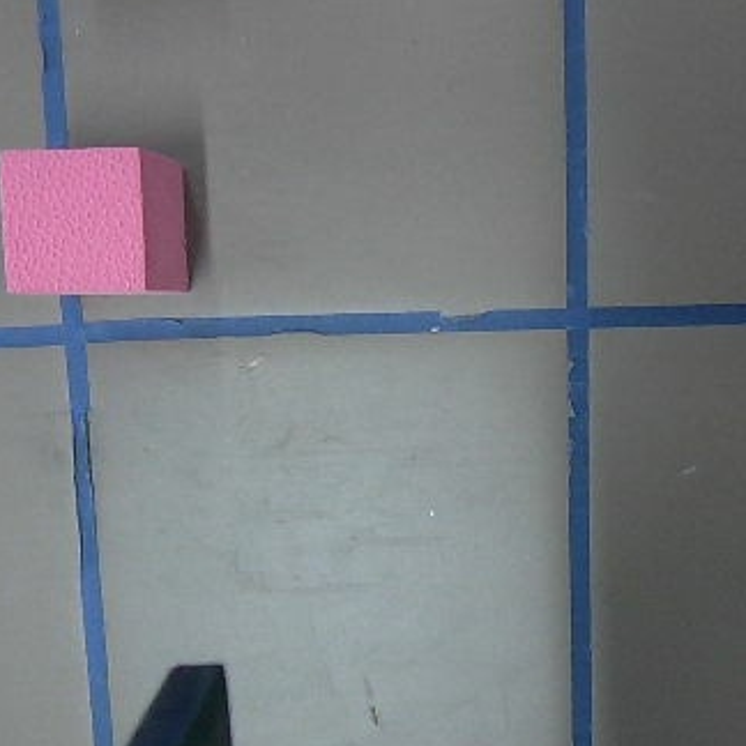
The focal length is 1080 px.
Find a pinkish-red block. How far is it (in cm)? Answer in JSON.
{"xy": [90, 215], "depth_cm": 44.7}
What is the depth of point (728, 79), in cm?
48.3
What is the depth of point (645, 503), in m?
0.512
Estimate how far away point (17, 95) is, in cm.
49.9
